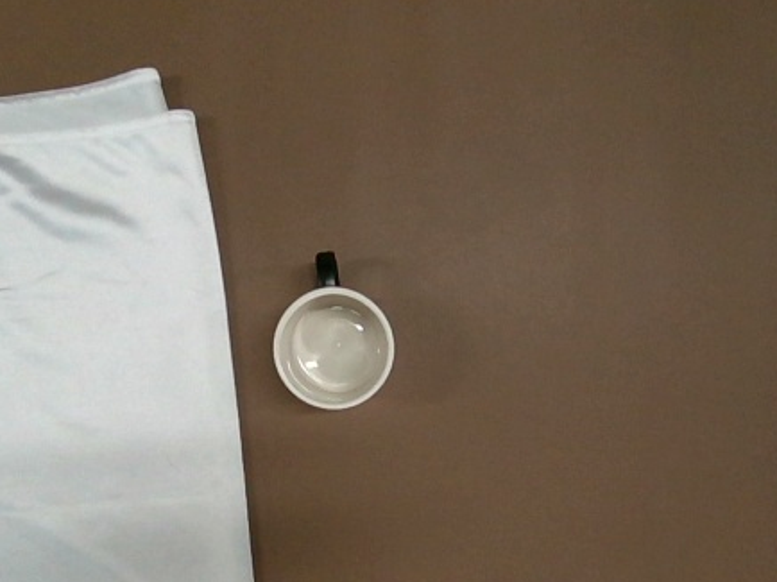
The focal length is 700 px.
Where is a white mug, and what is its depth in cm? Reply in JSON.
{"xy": [332, 333], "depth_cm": 62.0}
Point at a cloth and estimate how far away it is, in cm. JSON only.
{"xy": [22, 468], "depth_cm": 63.4}
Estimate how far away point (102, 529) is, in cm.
64.0
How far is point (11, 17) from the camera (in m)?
0.596
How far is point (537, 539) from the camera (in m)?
0.644
